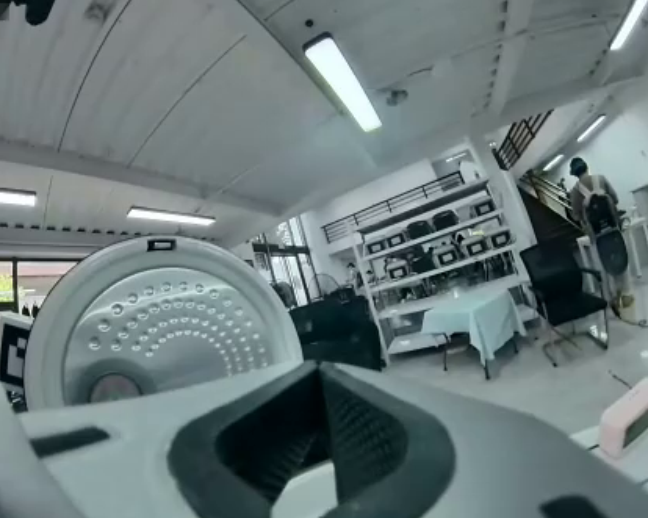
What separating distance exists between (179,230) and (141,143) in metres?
2.364

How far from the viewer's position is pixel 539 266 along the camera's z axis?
1.660 meters

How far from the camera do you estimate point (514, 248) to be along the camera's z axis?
95.16 inches

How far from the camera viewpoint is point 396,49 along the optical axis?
1.529 metres

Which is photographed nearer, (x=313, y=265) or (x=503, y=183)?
(x=503, y=183)

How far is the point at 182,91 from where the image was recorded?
1399mm

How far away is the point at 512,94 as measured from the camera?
2288 millimetres

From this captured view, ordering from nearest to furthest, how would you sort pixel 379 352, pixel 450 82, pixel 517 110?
pixel 379 352
pixel 450 82
pixel 517 110

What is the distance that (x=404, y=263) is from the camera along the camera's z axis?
294.7 cm

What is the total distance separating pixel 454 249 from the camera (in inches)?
106.21

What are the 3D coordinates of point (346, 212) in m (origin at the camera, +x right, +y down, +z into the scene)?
(0.465, -0.965, 4.779)

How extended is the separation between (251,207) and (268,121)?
1675mm

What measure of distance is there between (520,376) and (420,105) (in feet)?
9.579

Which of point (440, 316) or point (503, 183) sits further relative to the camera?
point (503, 183)

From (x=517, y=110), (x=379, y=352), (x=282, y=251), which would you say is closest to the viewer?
(x=379, y=352)

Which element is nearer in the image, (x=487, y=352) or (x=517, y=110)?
(x=487, y=352)

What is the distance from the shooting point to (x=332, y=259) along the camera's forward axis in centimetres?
479.9

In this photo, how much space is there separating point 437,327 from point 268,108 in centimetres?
259.2

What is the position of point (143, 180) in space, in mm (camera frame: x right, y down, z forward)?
(-1933, -824, 2087)

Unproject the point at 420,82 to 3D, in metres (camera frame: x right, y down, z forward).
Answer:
(0.985, -1.788, 1.956)

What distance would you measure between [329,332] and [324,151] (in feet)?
8.157

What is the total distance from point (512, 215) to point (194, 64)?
3.644 m

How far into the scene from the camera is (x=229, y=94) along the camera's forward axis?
1.597 meters
